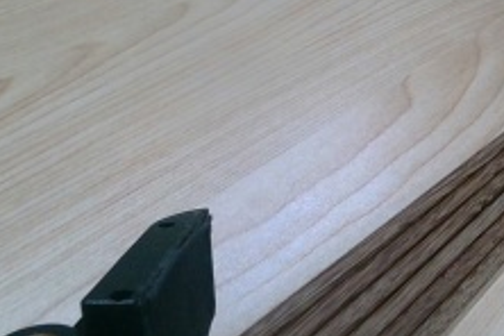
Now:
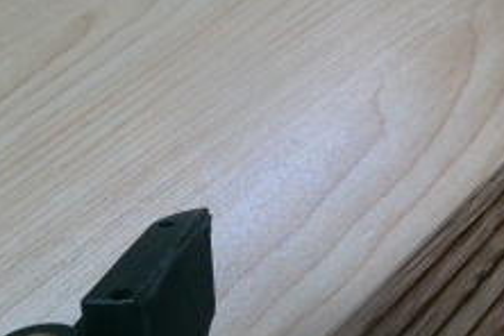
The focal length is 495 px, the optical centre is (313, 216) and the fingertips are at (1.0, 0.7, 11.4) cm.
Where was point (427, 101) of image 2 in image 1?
[443, 88]
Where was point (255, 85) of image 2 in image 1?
[313, 65]
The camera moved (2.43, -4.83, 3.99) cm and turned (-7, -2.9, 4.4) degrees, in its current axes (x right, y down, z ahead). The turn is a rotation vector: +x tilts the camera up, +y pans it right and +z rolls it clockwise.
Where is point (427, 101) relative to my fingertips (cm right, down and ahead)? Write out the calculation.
Match in image 1: (443, 88)
Lens distortion: small
With the camera's turn undone = (443, 88) rotated by (7, 2.9, -4.4) degrees = (463, 7)
Parallax in y = 7 − 101 = -94 px
Pixels from centre = 7 − 216 = -209 px
Depth = (focal length × move down − pixels from centre × move ahead) ÷ parallax = (495 × (-4.83) − (-209) × 3.99) ÷ (-94) = (-2390.85 − (-833.91)) ÷ (-94) = -1556.94 ÷ (-94) = 16.6 cm
Right of the camera = (x − centre x) × depth ÷ focal length = (427 − 313) × 16.6 ÷ 495 = 3.8 cm
Down from the camera = (y − centre y) × depth ÷ focal length = (101 − 216) × 16.6 ÷ 495 = -3.9 cm
From the fingertips = (right, down, depth) − fingertips = (3.8, -3.9, 16.6) − (1.0, 0.7, 11.4) = (2.8, -4.6, 5.2) cm
Between the fingers? no
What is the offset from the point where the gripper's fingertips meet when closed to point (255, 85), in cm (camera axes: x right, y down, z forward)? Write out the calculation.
Match in image 1: (313, 65)
Lens distortion: small
With the camera's turn undone = (313, 65) rotated by (7, 2.9, -4.4) degrees = (324, -5)
Parallax in y = -5 − 85 = -90 px
Pixels from centre = -5 − 216 = -221 px
Depth = (focal length × move down − pixels from centre × move ahead) ÷ parallax = (495 × (-4.83) − (-221) × 3.99) ÷ (-90) = (-2390.85 − (-881.79)) ÷ (-90) = -1509.06 ÷ (-90) = 16.8 cm
Right of the camera = (x − centre x) × depth ÷ focal length = (255 − 313) × 16.8 ÷ 495 = -2.0 cm
Down from the camera = (y − centre y) × depth ÷ focal length = (85 − 216) × 16.8 ÷ 495 = -4.4 cm
From the fingertips = (right, down, depth) − fingertips = (-2.0, -4.4, 16.8) − (1.0, 0.7, 11.4) = (-3.0, -5.1, 5.4) cm
Between the fingers? no
